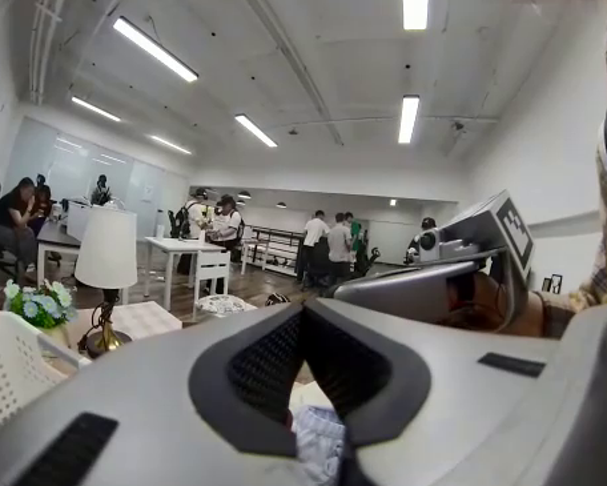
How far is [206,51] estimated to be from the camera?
1856 mm

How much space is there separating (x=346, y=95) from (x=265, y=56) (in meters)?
1.375

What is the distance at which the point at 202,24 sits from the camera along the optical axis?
138.6 cm

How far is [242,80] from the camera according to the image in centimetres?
253.1

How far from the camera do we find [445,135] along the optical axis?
3.028 meters

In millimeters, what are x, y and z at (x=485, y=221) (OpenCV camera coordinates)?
(156, -11, 137)

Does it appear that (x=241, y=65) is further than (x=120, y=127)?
No

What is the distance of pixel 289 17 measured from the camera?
1.285 metres

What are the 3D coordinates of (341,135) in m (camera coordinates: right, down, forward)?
(0.839, -2.297, 3.835)

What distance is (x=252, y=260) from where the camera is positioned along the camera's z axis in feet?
16.977

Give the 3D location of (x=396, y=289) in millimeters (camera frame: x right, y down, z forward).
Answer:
(56, 30, 118)

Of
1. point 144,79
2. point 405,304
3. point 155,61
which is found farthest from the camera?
point 144,79

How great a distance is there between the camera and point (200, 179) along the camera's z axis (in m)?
5.501

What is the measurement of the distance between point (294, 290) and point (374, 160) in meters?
3.216

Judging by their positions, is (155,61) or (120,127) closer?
(155,61)

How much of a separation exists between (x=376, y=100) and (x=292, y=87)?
1400mm

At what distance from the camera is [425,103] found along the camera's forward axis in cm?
233.7

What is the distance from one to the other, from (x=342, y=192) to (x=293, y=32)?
325.2cm

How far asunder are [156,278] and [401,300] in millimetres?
3533

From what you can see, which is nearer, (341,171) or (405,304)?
(405,304)

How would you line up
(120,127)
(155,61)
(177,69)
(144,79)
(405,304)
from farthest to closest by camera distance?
(120,127) > (144,79) > (155,61) > (177,69) > (405,304)

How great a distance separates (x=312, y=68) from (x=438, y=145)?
10.394 feet

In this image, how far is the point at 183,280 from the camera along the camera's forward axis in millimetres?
2987
